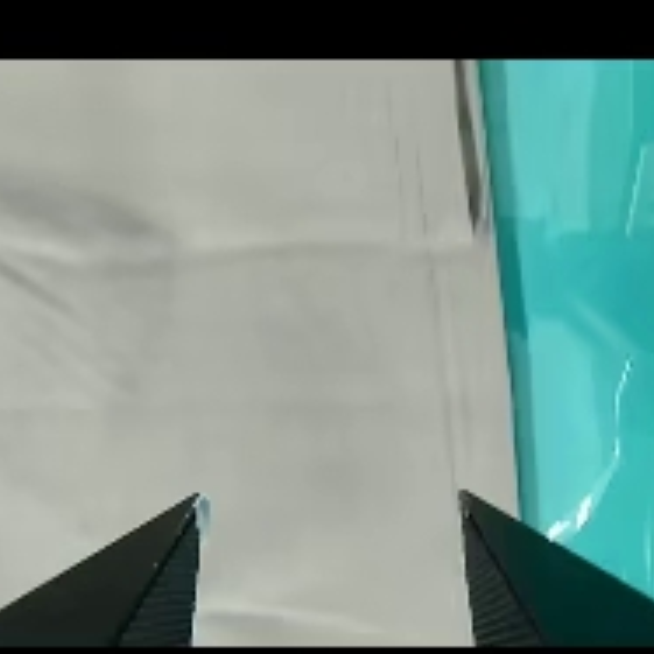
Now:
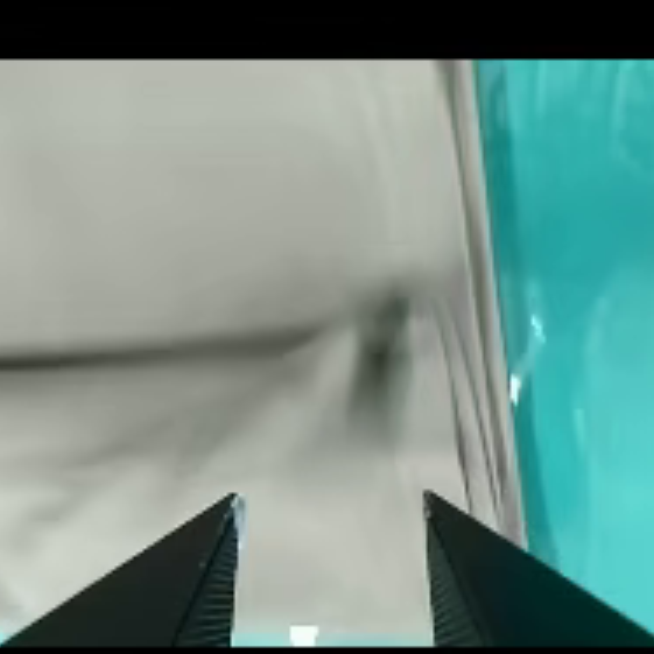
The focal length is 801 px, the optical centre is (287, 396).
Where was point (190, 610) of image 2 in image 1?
on the gripper
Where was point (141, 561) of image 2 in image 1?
on the gripper
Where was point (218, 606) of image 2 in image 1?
on the gripper
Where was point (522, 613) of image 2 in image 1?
on the gripper
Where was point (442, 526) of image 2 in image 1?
on the gripper
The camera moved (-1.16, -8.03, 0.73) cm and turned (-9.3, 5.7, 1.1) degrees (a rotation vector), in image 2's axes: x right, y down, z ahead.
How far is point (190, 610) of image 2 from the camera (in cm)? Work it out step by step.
In image 1: it moves with the camera, so can't triangulate
Estimated depth ≈ 12.8 cm
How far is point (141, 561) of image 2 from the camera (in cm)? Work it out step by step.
In image 1: it moves with the camera, so can't triangulate
Estimated depth ≈ 13.1 cm
